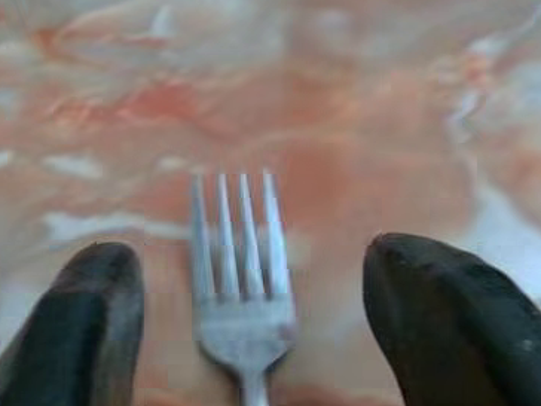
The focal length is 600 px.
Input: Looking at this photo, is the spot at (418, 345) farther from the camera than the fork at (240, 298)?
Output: nope
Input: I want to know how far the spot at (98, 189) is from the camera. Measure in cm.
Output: 18.0 centimeters or so.
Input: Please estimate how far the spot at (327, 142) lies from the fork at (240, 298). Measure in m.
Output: My estimate is 0.070 meters.
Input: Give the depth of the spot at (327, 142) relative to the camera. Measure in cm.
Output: 19.6 centimeters, roughly.
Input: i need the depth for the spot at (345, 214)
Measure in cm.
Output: 17.1 centimeters or so.
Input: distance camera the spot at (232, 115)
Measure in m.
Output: About 0.208 meters.
